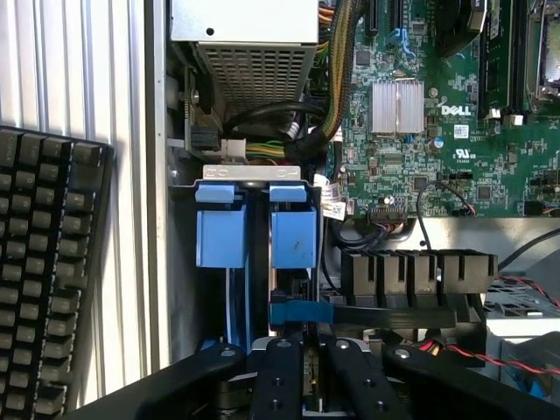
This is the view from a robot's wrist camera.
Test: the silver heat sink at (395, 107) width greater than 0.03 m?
yes
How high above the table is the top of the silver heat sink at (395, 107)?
around 0.025 m
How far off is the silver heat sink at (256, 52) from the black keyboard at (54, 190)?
around 0.218 m
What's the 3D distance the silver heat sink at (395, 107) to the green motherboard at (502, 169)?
around 0.114 m
